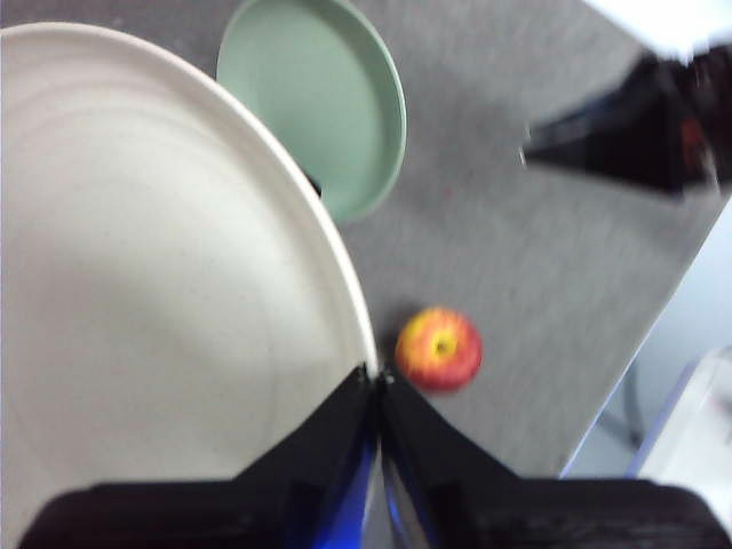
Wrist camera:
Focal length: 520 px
In this image, is the apple near (438, 343) narrower than 30mm? True or false?
False
What's the depth to the pale green plate near (309, 63)?
444mm
The apple near (438, 343) is how far from the camera?
432mm
